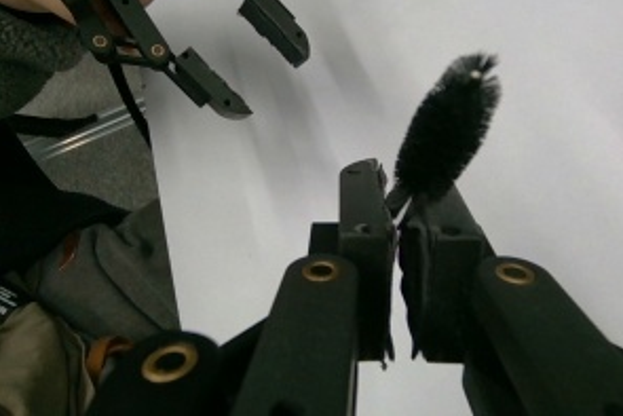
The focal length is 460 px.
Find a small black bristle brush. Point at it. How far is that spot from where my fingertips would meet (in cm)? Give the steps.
Where the fingertips would meet: at (379, 197), depth: about 11.2 cm
Small black bristle brush: at (450, 119), depth: about 8.1 cm
Ahead = object depth - fingertip depth = 8.1 - 11.2 = -3.1 cm
Right of the fingertips: about 1.0 cm
Down from the fingertips: about -1.6 cm
Straight-line distance = sqrt(ahead^2 + right^2 + down^2) = sqrt((-3.1)^2 + 1.0^2 + (-1.6)^2) = 3.6 cm
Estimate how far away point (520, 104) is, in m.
0.25
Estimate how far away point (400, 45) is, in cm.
29.4
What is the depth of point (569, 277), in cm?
20.3
